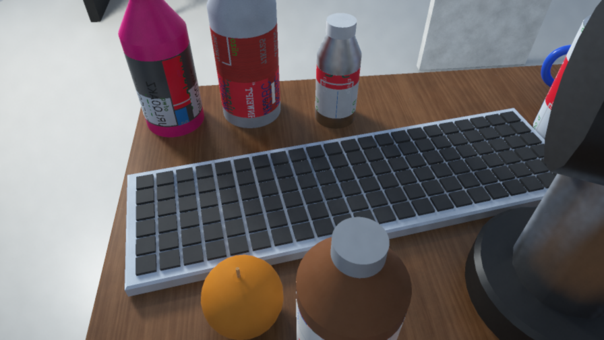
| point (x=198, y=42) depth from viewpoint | 202.6 cm. |
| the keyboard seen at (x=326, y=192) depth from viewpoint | 41.3 cm. |
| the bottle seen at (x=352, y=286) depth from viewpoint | 23.2 cm. |
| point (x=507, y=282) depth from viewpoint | 32.8 cm. |
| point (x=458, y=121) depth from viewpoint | 48.8 cm. |
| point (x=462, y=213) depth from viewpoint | 40.0 cm. |
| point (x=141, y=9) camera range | 40.4 cm. |
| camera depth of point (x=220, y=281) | 30.6 cm. |
